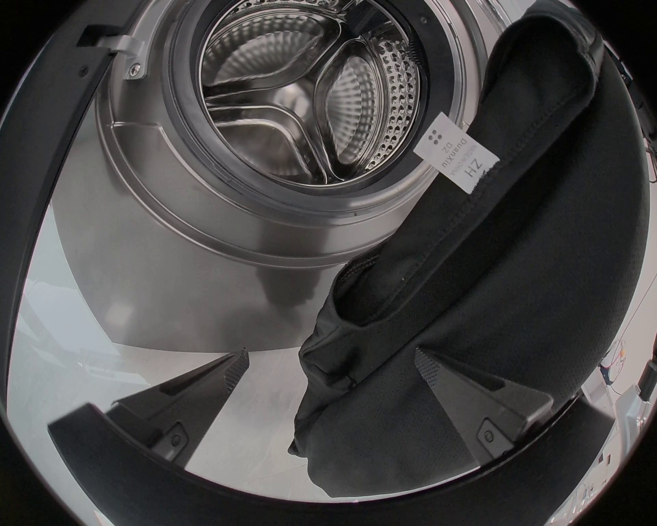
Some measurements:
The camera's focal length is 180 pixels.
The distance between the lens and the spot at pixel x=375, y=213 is 9 in.
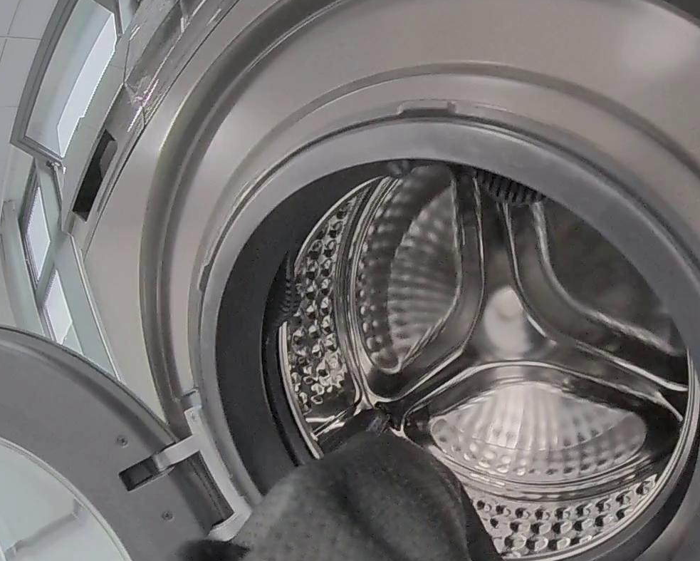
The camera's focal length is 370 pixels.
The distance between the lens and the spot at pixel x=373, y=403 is 21 in.
